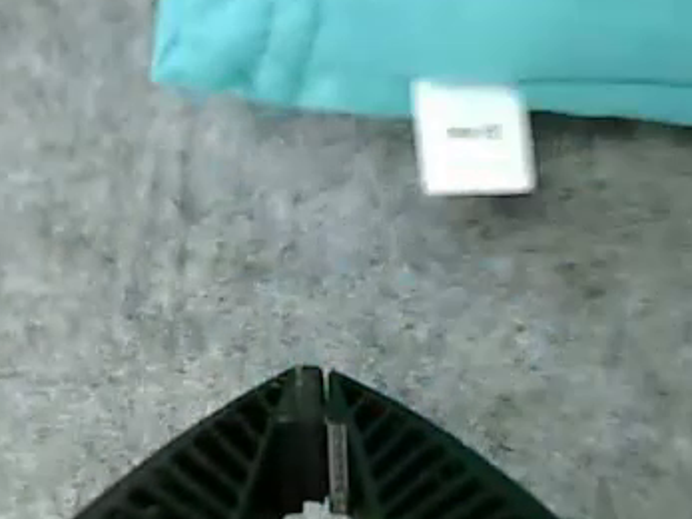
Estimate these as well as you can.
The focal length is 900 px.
closer to viewer the spot at (342, 348) vs the spot at (657, 80): spot at (657, 80)
viewer distance to the spot at (298, 276) (cm): 16.0
Distance (the spot at (453, 322), the spot at (657, 80)) (cm): 5.5
lens-to-spot at (559, 148) distance (cm): 15.0
measured distance the spot at (559, 148) to the spot at (342, 348) (cm): 5.3
depth of the spot at (328, 344) (cm): 16.5
depth to the spot at (453, 322) (cm): 16.3
sensor-to-spot at (66, 150) distance (cm): 15.2
